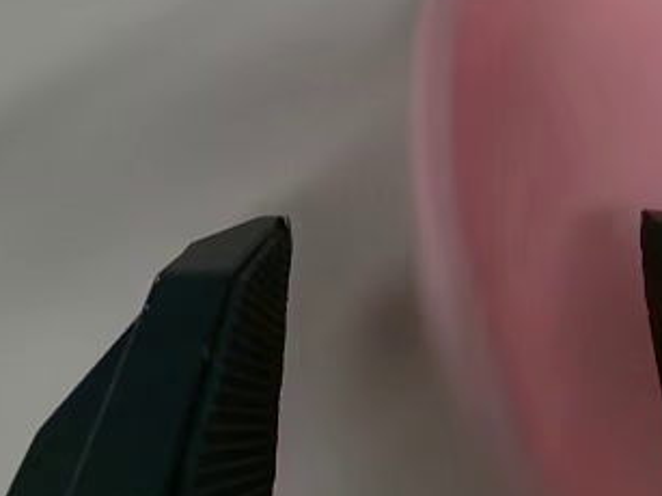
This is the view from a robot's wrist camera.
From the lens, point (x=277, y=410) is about 8cm away.
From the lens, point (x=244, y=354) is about 8cm away.
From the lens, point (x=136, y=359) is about 7cm away.
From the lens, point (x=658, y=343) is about 9cm away.
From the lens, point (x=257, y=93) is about 13cm away.
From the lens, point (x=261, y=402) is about 8cm away.
